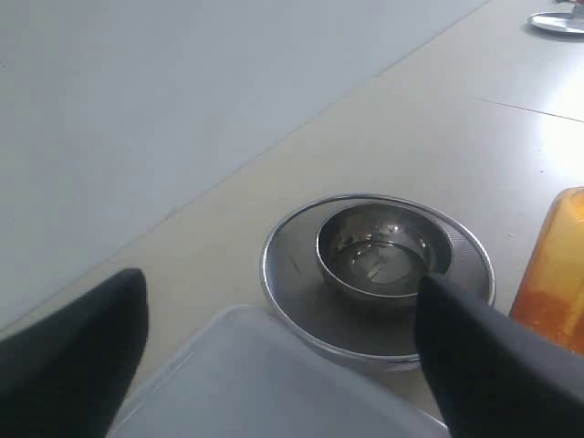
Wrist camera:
1. I want to know how far the flat metal disc seen at (557, 20) is from the camera. In inches, please. Format: JSON
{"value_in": 47.4}
2. I want to know how far the spot at (125, 248) is from the camera. In inches, please. Format: JSON
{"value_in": 22.9}
3. I want to know how far the spot at (491, 217) is from the camera. In inches, please. Format: JSON
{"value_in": 23.2}
4. I want to know how far the white tray seen at (265, 384) is from the camera. In inches, please. Format: JSON
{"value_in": 16.4}
